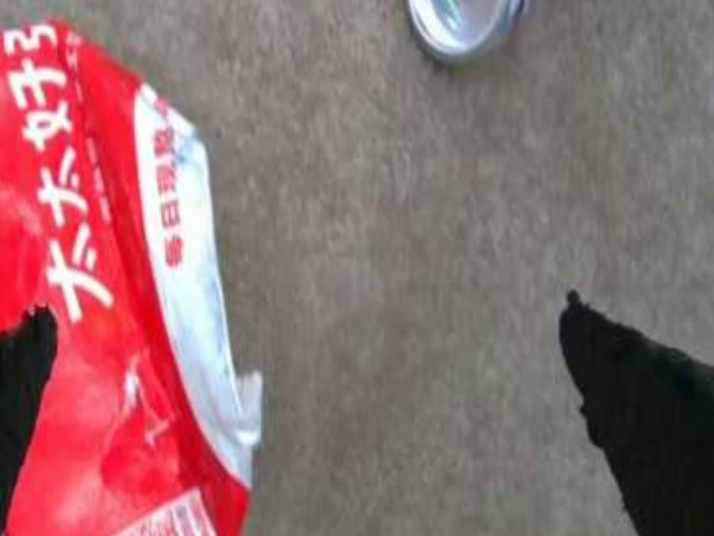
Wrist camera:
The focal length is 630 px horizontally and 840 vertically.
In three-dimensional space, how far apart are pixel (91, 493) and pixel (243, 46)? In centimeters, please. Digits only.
14.7

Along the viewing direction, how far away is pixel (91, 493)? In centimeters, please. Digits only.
17.7

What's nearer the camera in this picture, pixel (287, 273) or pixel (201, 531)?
pixel (201, 531)

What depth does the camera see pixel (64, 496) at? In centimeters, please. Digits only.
17.5

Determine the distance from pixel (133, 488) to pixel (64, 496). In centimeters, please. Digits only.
2.1

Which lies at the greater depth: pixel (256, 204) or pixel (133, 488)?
pixel (256, 204)

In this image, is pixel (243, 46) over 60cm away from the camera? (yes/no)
no

